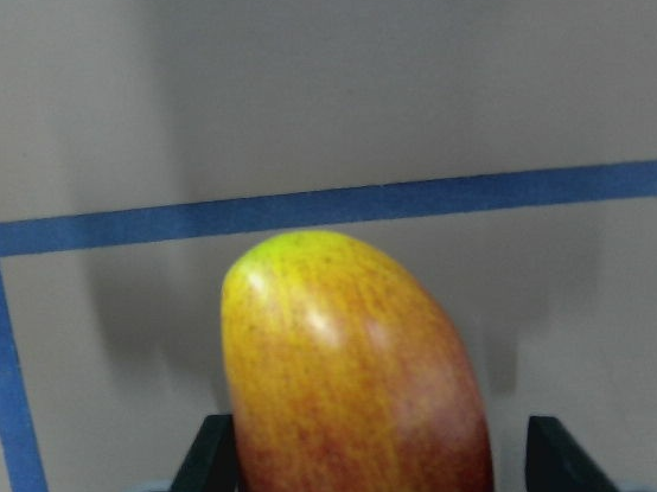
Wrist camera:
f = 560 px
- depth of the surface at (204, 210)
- 6.7 inches
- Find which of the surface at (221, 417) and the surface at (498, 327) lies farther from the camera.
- The surface at (498, 327)
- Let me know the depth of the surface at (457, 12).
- 6.3 inches
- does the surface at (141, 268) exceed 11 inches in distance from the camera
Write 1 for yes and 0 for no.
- 0
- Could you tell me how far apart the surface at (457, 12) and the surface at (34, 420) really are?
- 7.3 inches
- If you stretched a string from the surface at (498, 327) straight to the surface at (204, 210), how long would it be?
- 4.0 inches
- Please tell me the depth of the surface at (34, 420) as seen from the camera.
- 7.3 inches
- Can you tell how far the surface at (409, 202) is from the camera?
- 6.7 inches
